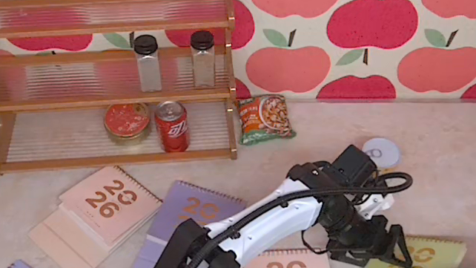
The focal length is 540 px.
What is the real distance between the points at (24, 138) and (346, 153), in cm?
70.5
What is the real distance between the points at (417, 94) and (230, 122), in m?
0.441
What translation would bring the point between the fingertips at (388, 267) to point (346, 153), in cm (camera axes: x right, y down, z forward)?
-9.2, -19.6, -8.8
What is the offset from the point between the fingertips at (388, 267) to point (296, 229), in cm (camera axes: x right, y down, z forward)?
-18.2, -9.1, -18.9
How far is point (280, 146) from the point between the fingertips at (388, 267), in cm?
34.4
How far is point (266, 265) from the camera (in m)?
0.942
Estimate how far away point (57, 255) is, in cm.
98.2
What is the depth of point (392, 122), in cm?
120.0
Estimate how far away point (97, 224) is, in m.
0.996
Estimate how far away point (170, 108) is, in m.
1.056
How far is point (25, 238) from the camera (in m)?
1.004
